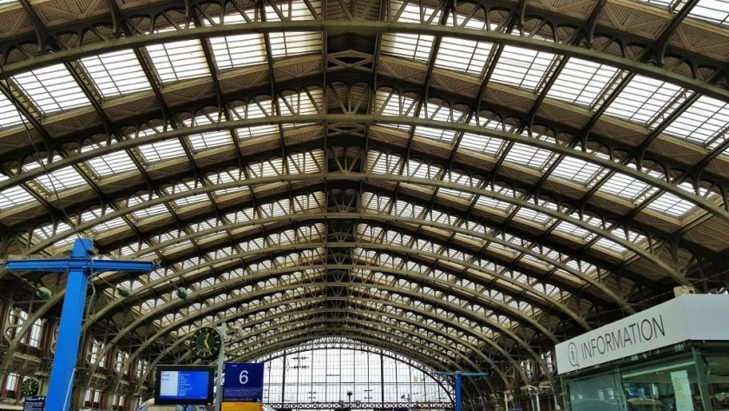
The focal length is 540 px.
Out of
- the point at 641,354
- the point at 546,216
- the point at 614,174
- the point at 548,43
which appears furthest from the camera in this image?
the point at 546,216

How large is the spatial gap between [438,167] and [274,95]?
33.7 feet

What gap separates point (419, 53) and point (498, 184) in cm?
985

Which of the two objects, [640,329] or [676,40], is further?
[676,40]

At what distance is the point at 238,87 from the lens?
23.1 m

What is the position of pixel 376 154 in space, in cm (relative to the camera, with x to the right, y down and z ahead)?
(68, -296, 3145)

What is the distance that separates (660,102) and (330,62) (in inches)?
523

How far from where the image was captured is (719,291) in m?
30.8

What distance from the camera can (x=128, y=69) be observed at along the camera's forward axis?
20.8 m

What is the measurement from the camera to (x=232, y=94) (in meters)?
23.3

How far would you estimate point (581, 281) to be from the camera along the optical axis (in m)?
40.4

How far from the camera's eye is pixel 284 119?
73.4 ft

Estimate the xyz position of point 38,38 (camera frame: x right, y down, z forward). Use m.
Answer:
(-10.31, -5.27, 17.22)

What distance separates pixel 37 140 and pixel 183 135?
610 cm

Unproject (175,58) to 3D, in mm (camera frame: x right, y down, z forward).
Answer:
(-7254, -5637, 20922)

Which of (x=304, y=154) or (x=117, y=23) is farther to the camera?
(x=304, y=154)

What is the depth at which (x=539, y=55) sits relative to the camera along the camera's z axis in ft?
67.2

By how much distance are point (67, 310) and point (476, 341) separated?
6028 cm

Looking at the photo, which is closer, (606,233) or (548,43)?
(548,43)

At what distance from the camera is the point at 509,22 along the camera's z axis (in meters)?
18.0

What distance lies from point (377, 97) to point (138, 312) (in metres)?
35.6

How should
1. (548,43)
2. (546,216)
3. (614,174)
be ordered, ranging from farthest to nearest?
1. (546,216)
2. (614,174)
3. (548,43)

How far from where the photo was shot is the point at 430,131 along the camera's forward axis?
27547mm
